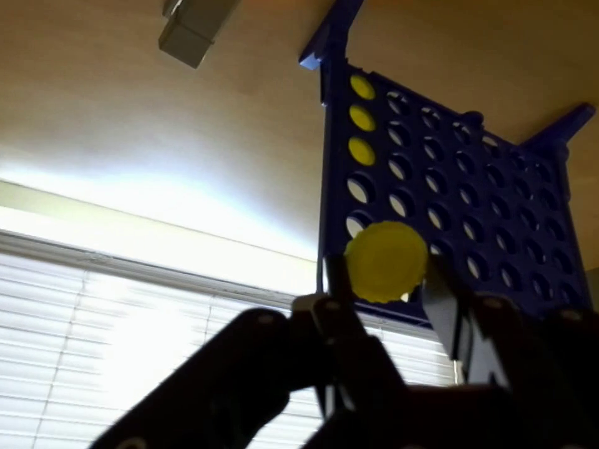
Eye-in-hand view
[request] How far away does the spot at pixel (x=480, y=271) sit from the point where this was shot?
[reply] 34.8cm
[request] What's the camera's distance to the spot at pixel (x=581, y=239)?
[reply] 67.2cm
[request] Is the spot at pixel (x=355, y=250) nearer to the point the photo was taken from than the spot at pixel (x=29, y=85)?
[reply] yes
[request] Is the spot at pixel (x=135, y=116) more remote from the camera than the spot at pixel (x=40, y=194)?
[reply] no
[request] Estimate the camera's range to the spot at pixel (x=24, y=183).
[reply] 66.8cm
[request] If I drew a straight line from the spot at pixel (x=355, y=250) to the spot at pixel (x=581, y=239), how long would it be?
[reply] 64.5cm
